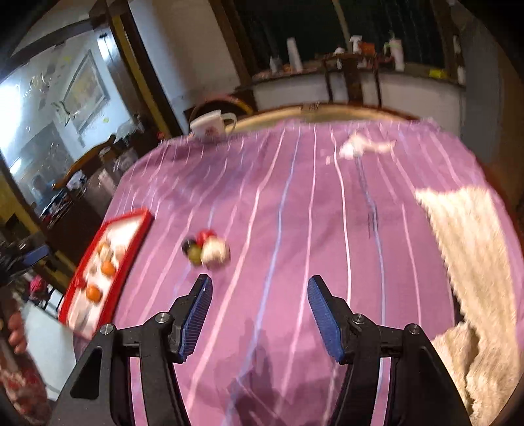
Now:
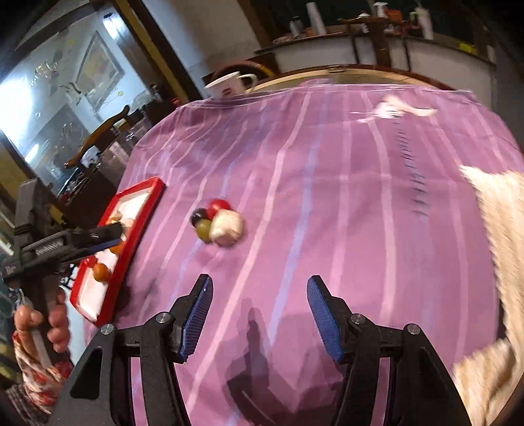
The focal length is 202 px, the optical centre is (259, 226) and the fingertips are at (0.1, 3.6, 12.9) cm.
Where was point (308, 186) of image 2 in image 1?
[281, 219]
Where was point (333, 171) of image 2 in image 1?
[302, 205]
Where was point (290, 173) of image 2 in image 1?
[266, 208]
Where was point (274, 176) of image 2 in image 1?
[253, 211]
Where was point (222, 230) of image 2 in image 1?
[211, 253]
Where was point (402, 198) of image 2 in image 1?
[360, 225]
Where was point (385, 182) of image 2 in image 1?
[346, 212]
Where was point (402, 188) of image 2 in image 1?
[361, 217]
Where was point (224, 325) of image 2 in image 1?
[214, 336]
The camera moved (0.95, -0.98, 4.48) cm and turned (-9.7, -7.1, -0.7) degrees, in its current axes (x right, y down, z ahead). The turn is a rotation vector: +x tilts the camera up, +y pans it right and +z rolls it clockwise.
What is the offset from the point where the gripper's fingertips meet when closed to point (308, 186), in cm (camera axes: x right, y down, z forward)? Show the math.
Same point in image 1: (281, 219)
Lens distortion: small
With the camera's turn undone = (281, 219) rotated by (9.7, 7.1, 0.7) degrees = (308, 184)
Shift in y = 184 - 186 = -2 px, too small to triangulate
Depth by eye ~ 21.8 cm
Right of the camera ~ 5.5 cm
Down from the camera ~ -4.4 cm
Offset = (right, down, depth) - fingertips = (5.5, -4.4, 21.8) - (0.1, 3.6, 12.9) = (5.4, -8.0, 8.9) cm
Would closing now pinch that exact spot? no
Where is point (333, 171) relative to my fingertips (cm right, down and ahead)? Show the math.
Same point in image 1: (302, 205)
Lens distortion: small
With the camera's turn undone = (302, 205) rotated by (9.7, 7.1, 0.7) degrees = (332, 169)
Shift in y = 169 - 171 = -2 px, too small to triangulate
Depth by eye ~ 21.1 cm
Right of the camera ~ 8.4 cm
Down from the camera ~ -6.1 cm
Offset = (right, down, depth) - fingertips = (8.4, -6.1, 21.1) - (0.1, 3.6, 12.9) = (8.3, -9.7, 8.2) cm
Would closing now pinch that exact spot? no
